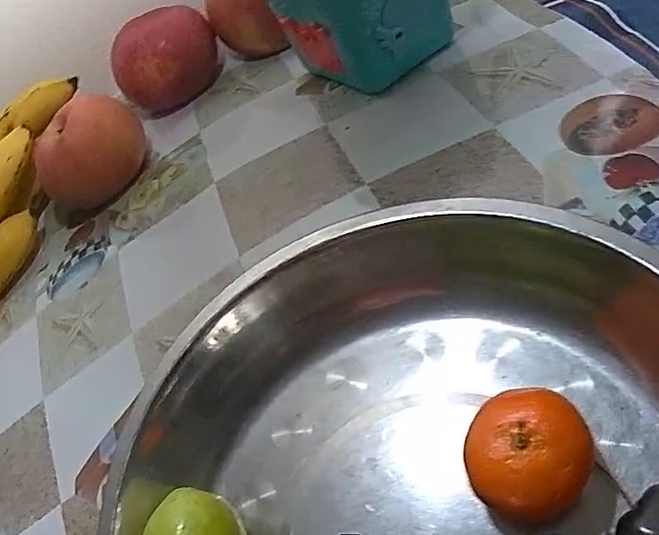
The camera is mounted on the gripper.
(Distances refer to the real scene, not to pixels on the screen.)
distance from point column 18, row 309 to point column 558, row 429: 0.318 m.
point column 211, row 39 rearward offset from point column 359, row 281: 0.148 m.
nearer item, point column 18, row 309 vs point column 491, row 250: Point column 491, row 250.
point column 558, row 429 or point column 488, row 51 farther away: Point column 488, row 51.
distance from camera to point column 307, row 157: 0.286 m.
